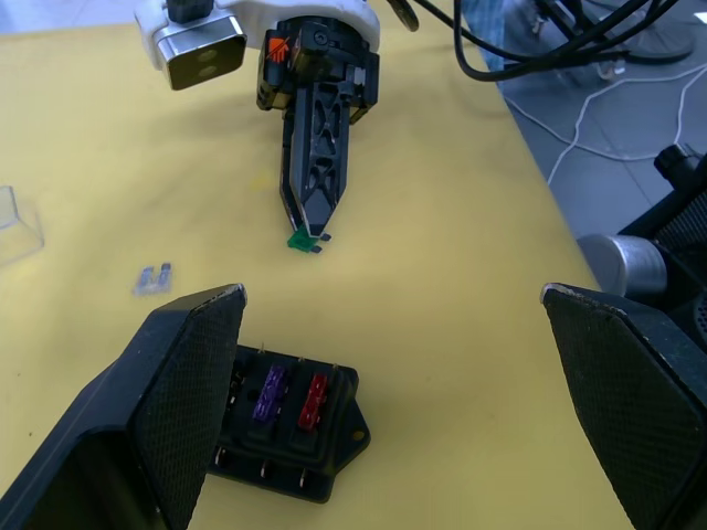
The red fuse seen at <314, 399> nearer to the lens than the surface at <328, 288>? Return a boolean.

true

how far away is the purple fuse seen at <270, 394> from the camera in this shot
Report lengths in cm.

14.9 cm

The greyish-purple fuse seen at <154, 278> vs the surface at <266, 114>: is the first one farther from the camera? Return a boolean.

false

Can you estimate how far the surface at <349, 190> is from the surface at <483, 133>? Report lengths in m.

0.097 m

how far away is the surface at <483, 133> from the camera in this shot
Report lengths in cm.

27.3 cm

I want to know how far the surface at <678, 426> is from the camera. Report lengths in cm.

6.1 cm

